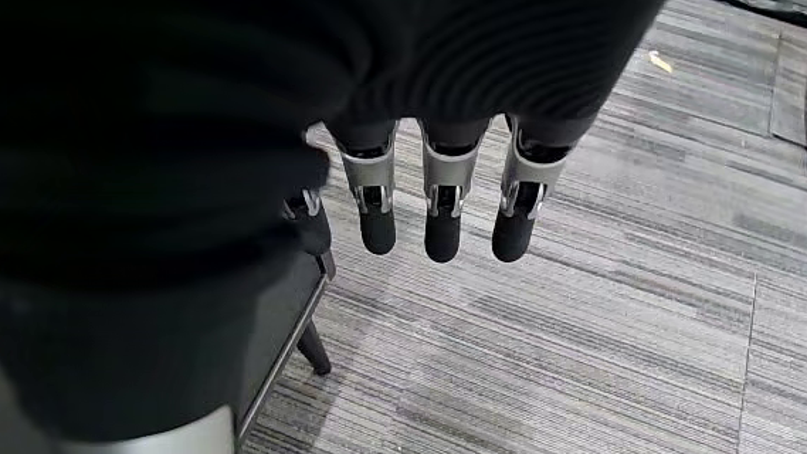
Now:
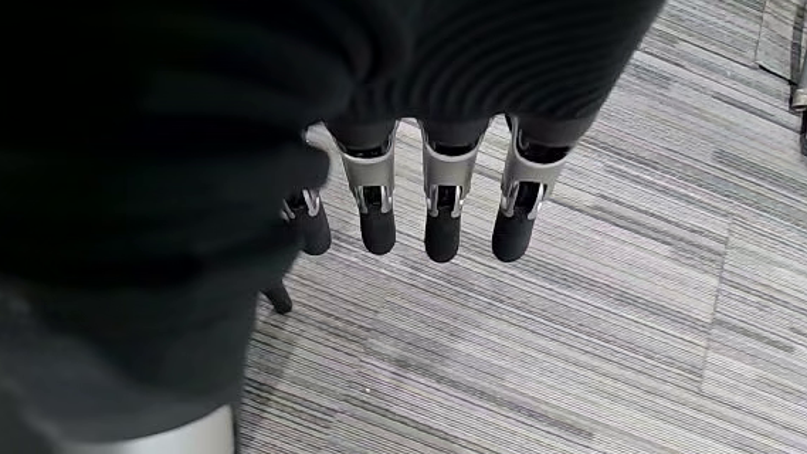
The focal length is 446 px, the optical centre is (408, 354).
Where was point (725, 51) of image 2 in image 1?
[738, 124]
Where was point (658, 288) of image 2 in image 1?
[686, 349]
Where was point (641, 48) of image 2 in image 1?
[656, 126]
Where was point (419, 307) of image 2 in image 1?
[448, 368]
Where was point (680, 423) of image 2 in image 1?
out of view
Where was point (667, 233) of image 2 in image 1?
[692, 295]
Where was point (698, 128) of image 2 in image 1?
[716, 196]
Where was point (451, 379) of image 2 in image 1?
[480, 438]
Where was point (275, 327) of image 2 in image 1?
[314, 387]
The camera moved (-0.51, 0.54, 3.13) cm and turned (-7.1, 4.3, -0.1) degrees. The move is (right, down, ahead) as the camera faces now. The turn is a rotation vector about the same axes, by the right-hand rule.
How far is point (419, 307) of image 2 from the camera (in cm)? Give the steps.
Same point in image 1: (448, 368)
Lens distortion: small
Corrected for the turn = (448, 368) rotated by (7.1, -4.3, 0.1) degrees = (414, 313)
Shift in y = 313 - 307 = 6 px, too small to triangulate
Estimated depth ≈ 62.8 cm
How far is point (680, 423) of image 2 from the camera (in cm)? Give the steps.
Same point in image 1: out of view, so can't triangulate
Estimated depth ≈ 61.7 cm
